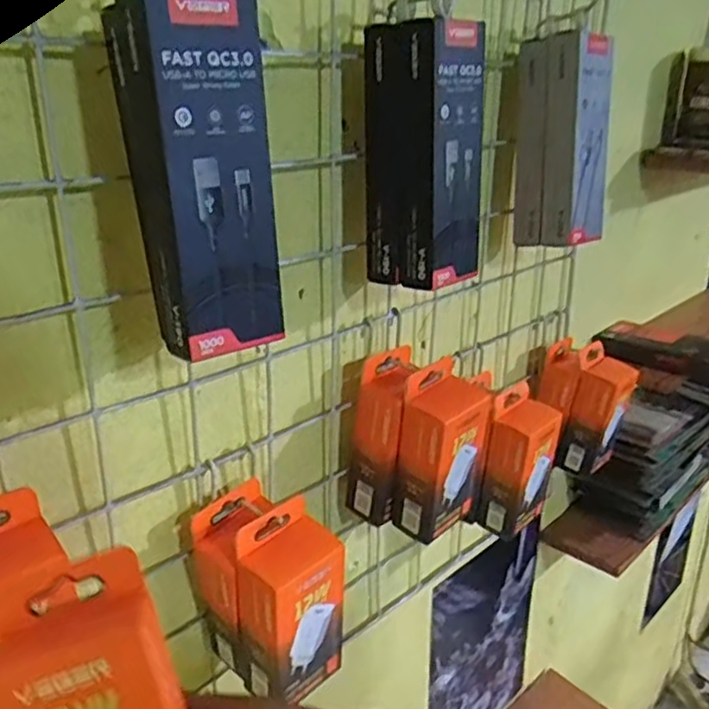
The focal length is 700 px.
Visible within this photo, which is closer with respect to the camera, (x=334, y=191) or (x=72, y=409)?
(x=72, y=409)

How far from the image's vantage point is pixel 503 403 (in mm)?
572

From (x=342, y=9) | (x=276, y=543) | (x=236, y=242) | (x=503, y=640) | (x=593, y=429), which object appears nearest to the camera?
(x=236, y=242)

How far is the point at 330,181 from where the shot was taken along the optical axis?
44.3cm

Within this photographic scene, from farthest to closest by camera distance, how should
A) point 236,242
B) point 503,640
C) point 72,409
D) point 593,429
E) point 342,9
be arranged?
point 503,640 > point 593,429 > point 342,9 > point 72,409 > point 236,242

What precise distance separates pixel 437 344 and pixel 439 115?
8.48 inches

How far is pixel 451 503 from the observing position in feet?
1.619

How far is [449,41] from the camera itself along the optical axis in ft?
1.315

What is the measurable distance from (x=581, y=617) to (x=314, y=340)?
1086 mm

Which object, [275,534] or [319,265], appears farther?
[319,265]

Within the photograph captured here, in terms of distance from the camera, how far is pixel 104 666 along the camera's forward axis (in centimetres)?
21.8

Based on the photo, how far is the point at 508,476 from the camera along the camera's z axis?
56.9cm

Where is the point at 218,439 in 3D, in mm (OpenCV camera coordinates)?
(-85, 53, 435)

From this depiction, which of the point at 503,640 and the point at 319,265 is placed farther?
the point at 503,640

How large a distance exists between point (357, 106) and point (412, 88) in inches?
1.76

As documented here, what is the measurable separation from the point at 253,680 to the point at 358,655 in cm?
42.8

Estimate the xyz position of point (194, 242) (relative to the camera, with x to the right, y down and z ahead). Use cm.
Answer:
(-6.8, -4.8, 29.9)

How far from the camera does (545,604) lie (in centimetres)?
133.0

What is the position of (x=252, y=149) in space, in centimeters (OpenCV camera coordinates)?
(-4.5, -8.9, 30.7)

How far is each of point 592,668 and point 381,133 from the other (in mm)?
1284

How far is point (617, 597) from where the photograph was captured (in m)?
1.269

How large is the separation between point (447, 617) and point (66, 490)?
471 millimetres

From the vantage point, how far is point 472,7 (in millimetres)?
518
